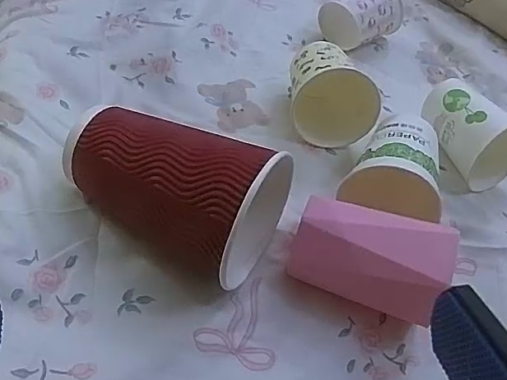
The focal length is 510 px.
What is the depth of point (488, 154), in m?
0.355
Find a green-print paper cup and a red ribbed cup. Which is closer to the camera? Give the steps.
Green-print paper cup: at (483, 139), depth ≈ 34.9 cm
Red ribbed cup: at (191, 191), depth ≈ 26.8 cm
Compare the depths: 26.8 < 34.9
Answer: red ribbed cup
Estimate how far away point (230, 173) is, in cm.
26.5
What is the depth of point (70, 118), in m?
0.377
